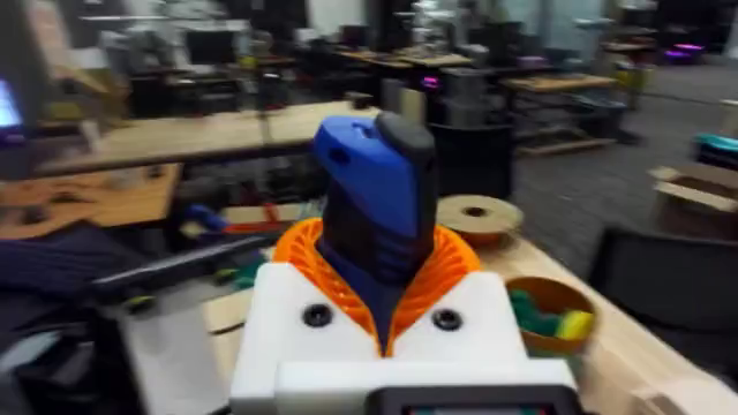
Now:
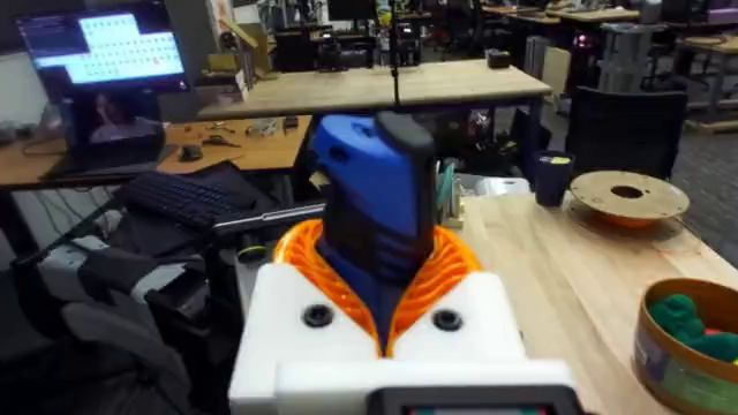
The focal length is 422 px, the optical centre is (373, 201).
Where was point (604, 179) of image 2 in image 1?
[456, 202]
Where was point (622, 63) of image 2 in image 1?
[463, 102]
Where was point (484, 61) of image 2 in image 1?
[349, 103]
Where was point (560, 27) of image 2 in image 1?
[410, 70]
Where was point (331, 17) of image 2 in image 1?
[190, 61]
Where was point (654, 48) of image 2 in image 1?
[489, 89]
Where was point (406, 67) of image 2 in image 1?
[273, 110]
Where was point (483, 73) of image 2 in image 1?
[349, 113]
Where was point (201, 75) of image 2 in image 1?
[36, 126]
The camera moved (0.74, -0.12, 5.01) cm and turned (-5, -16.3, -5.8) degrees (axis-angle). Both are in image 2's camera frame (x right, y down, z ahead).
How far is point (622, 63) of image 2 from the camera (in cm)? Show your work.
Match in image 1: (463, 102)
Lens distortion: small
Corrected for the turn = (463, 102) rotated by (5, 16.3, 5.8) degrees = (618, 66)
Disparity in x = 618 − 622 = -4 px, too small to triangulate
Estimated depth ≈ 341.4 cm
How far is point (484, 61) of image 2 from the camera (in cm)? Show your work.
Match in image 1: (349, 103)
Lens distortion: small
Corrected for the turn = (349, 103) rotated by (5, 16.3, 5.8) degrees = (484, 64)
Disparity in y = 64 − 61 = 3 px, too small to triangulate
Estimated depth ≈ 294.6 cm
